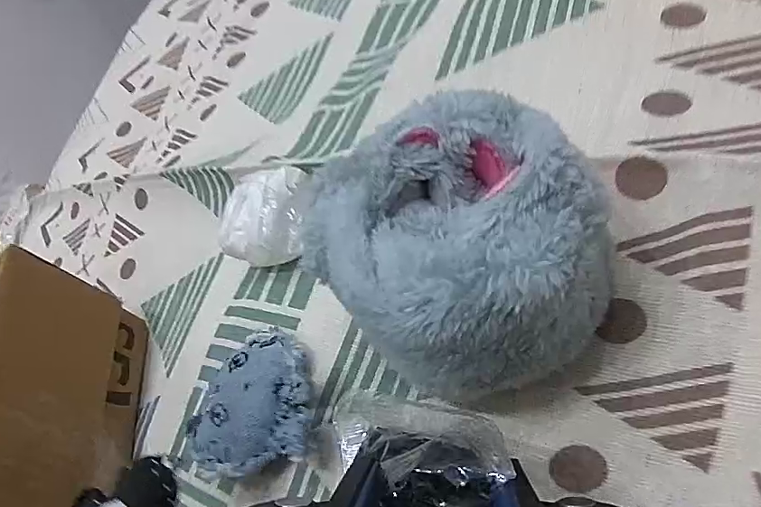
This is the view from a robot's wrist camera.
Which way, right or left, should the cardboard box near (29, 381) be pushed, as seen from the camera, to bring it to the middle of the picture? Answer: Right.
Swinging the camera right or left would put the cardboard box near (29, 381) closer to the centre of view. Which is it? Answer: Left.
